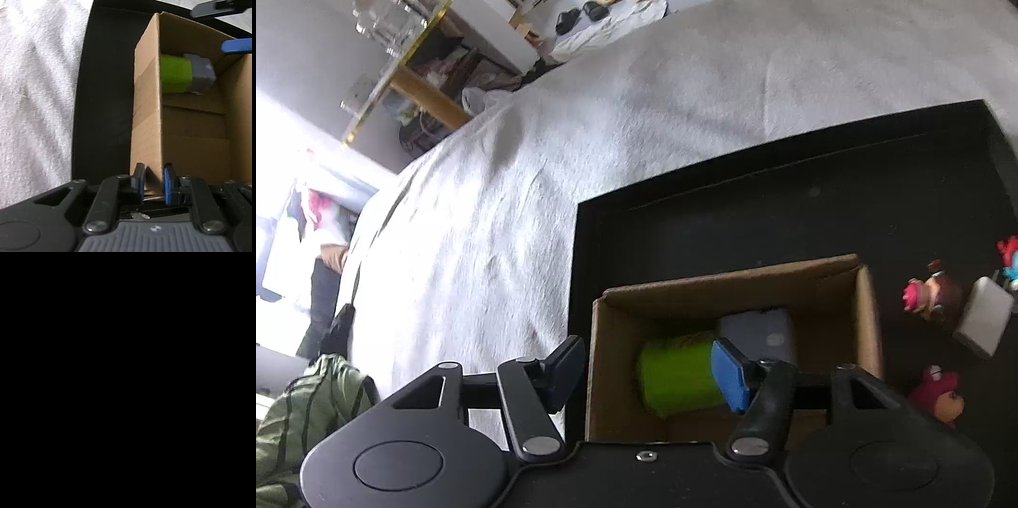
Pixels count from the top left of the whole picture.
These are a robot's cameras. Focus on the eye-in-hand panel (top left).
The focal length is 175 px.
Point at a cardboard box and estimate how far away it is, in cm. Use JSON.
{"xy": [251, 128], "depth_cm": 21.7}
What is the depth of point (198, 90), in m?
0.248
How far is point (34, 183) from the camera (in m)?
0.166
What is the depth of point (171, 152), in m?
0.219
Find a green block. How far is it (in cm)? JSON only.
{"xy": [175, 73], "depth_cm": 21.4}
